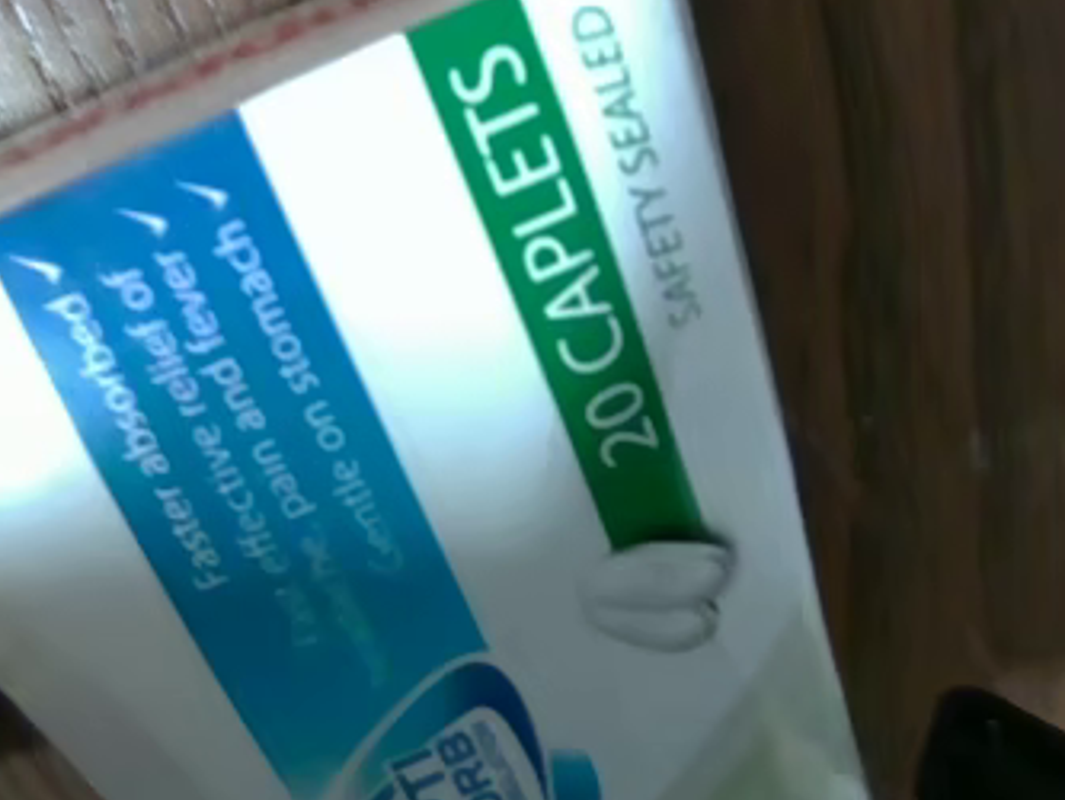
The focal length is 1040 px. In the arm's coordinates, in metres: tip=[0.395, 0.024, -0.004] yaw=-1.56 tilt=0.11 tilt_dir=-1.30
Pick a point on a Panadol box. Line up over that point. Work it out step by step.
Panadol box: at (270, 395)
Where the gripper would land: (382, 682)
Offset right in the picture: about -0.010 m
Offset up in the picture: about 0.045 m
Picture right, in the arm's axes = (cos(yaw), sin(yaw)) = (cos(-1.56), sin(-1.56)) = (0.011, -1.000)
Picture up, in the arm's axes = (-sin(yaw), cos(yaw)) = (1.000, 0.011)
Move = offset right * picture right + offset up * picture up = -0.010 * (0.011, -1.000) + 0.045 * (1.000, 0.011) = (0.045, 0.010) m
Target = tip + move = (0.395, 0.024) + (0.045, 0.010) = (0.440, 0.034) m
Distance to move = sqrt(0.045^2 + 0.010^2) = 0.046 m
Lined up before the move (within 0.02 m)? 0.046 >= 0.02, so no
